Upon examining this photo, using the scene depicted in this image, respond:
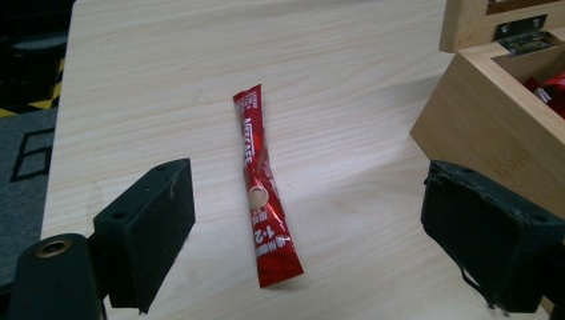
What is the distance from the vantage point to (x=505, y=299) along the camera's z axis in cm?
6.7

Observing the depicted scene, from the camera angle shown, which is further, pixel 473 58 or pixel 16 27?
pixel 16 27

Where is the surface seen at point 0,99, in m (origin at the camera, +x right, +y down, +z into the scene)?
(-1.089, -0.235, 1.112)

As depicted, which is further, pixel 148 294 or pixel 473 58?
pixel 473 58

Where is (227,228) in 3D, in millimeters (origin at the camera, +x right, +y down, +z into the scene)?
(-34, 42, 180)

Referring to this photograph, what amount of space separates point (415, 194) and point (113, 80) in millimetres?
267

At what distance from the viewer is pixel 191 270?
0.165 meters

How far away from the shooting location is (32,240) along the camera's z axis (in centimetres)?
80.6

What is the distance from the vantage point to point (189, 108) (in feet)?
0.783

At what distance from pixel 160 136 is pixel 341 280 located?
16.4 centimetres

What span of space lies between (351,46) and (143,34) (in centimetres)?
21.6

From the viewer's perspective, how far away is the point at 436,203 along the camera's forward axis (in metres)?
0.090

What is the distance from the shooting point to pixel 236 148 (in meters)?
0.215

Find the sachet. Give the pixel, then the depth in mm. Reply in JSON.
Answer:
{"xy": [264, 194], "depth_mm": 175}

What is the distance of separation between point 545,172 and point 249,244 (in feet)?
0.514

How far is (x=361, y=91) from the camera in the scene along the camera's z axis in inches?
9.97

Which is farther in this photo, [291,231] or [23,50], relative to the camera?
[23,50]

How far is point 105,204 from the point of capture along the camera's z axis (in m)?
0.188
